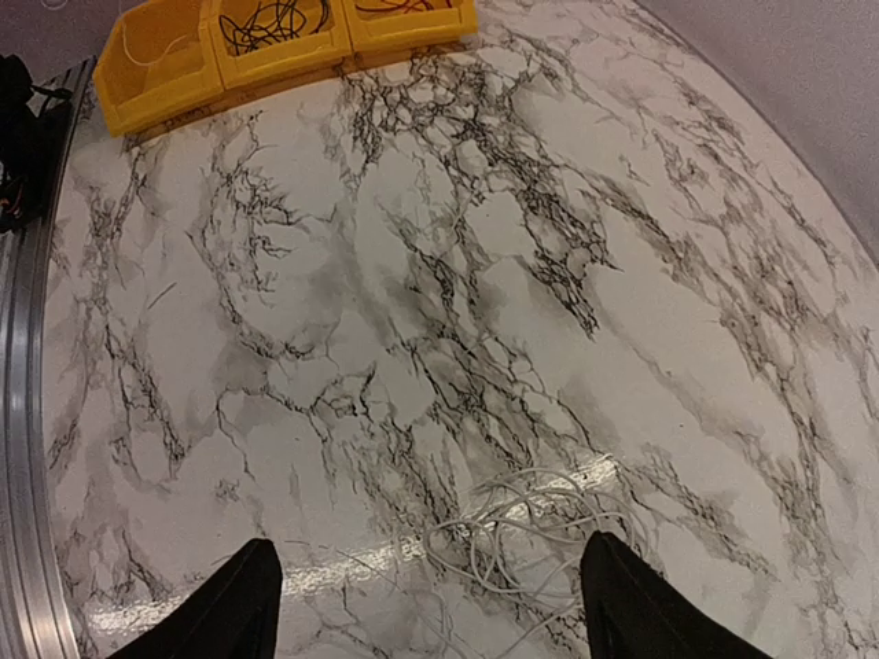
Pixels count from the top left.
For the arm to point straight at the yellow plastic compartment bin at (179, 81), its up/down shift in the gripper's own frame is 133 millimeters up.
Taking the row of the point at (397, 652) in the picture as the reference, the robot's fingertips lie above it.
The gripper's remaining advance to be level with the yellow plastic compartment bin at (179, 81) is 348 millimeters.
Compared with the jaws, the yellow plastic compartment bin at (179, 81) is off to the left.
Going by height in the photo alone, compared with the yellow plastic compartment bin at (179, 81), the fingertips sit lower.
